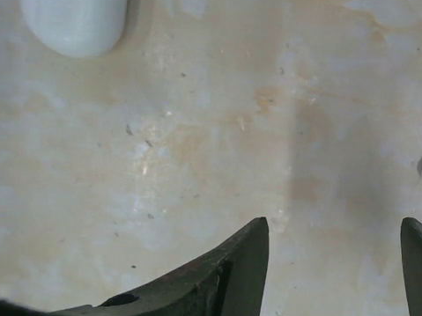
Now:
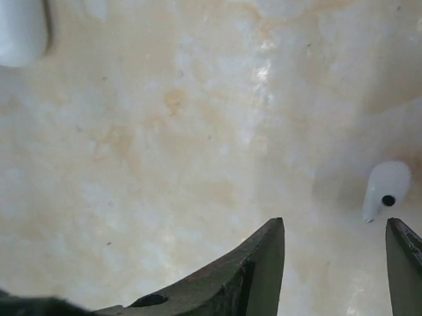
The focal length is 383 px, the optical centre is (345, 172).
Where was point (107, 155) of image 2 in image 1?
[163, 158]
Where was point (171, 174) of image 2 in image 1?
[245, 174]
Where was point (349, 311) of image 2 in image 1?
out of view
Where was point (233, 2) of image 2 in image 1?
[352, 9]
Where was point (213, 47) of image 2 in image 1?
[323, 47]
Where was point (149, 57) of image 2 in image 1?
[247, 55]
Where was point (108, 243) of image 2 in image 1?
[133, 266]
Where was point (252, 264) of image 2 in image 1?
on the gripper
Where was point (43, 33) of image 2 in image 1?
[123, 25]
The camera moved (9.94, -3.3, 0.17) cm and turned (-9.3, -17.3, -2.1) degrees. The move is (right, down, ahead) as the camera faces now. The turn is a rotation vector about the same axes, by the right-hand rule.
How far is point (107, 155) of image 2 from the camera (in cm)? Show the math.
Same point in image 1: (163, 158)
Lens distortion: small
Corrected for the turn = (163, 158) rotated by (9.3, 17.3, 2.1) degrees = (290, 94)
Disparity in x = 290 - 107 = 183 px
Pixels from centre = 290 - 345 = -55 px
Depth = (focal length × move right - pixels from centre × move ahead) / disparity = (383 × 9.94 - (-55) × 0.17) / 183 = (3807.02 - (-9.35)) / 183 = 3816.37 / 183 = 20.9 cm
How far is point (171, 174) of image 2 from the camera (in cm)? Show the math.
Same point in image 1: (245, 174)
Lens distortion: small
Corrected for the turn = (245, 174) rotated by (9.3, 17.3, 2.1) degrees = (364, 110)
Disparity in x = 364 - 171 = 193 px
Pixels from centre = 364 - 345 = 19 px
Depth = (focal length × move right - pixels from centre × move ahead) / disparity = (383 × 9.94 - 19 × 0.17) / 193 = (3807.02 - 3.23) / 193 = 3803.79 / 193 = 19.7 cm
